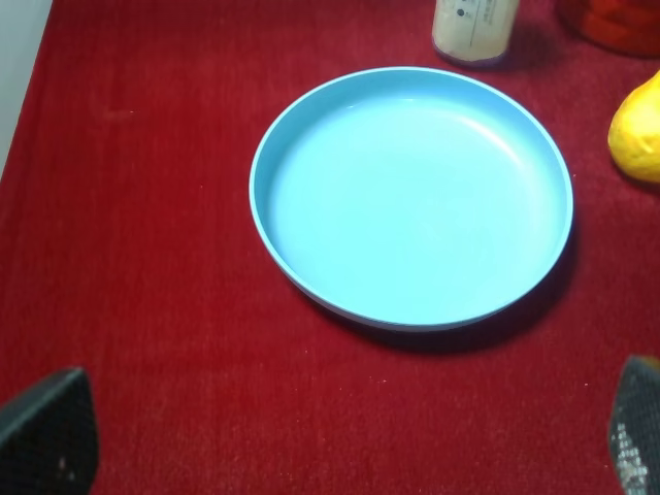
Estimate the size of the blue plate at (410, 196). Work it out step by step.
True span ~ 20.6 cm
Edges: (250, 199), (571, 199)
Span in the image = 571 - 250 = 321 px
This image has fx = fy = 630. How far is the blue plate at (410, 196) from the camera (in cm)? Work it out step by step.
Distance = focal length * true span / span in the image = 630 * 20.6 / 321 = 40.4 cm
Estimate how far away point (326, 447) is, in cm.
35.5
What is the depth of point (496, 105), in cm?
45.6
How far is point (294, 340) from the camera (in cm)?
38.9
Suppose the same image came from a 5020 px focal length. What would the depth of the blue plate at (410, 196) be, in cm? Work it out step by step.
Distance = focal length * true span / span in the image = 5020 * 20.6 / 321 = 322.2 cm
